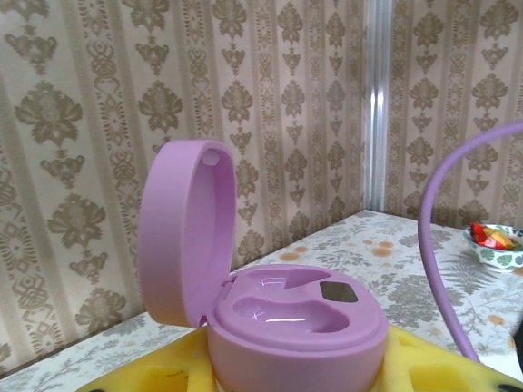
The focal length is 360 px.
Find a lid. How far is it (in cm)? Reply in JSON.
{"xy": [194, 262], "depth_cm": 8.4}
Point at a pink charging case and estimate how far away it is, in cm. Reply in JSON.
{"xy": [297, 333], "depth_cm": 6.3}
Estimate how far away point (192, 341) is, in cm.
7.9
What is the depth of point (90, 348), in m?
0.459
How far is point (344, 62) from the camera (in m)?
0.802
